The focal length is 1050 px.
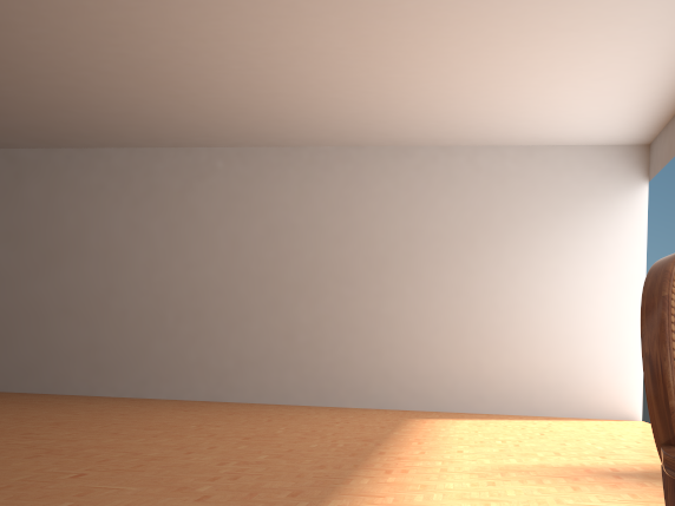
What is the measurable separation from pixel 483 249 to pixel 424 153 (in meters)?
1.70

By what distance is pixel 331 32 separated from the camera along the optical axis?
10.7 metres

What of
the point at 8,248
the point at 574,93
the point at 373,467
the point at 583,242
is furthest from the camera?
the point at 8,248

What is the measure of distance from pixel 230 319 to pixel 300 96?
4374mm

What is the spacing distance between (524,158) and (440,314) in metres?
2.61

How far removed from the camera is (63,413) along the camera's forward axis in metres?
11.6

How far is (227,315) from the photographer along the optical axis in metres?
16.3

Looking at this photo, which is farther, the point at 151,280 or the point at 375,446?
the point at 151,280

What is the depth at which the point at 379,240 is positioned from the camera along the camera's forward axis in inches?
634

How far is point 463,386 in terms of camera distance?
1571 cm

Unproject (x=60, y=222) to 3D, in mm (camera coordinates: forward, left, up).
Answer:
(16747, 4483, 506)

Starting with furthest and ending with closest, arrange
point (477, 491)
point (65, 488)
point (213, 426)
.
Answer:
point (213, 426) > point (477, 491) > point (65, 488)

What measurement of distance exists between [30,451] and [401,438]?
396 cm

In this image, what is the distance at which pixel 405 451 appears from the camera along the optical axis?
8.53m

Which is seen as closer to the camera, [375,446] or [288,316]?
[375,446]

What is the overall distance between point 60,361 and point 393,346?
17.5 feet

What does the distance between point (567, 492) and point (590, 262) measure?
9.88 metres

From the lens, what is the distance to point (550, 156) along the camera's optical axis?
15918 millimetres

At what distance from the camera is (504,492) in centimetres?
603

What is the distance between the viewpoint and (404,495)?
566 centimetres

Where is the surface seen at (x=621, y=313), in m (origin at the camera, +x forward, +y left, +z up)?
(15.56, -4.09, -0.89)

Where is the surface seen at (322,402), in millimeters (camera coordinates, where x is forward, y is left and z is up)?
(15928, 223, -2292)

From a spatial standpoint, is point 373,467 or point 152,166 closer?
point 373,467
